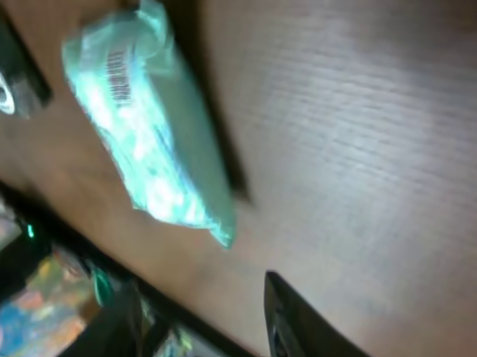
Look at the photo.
The teal tissue pack at (x=150, y=120) closer than 0.11 metres to the fingertips? Return a boolean.
true
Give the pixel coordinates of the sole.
I can't find the sole in this picture.
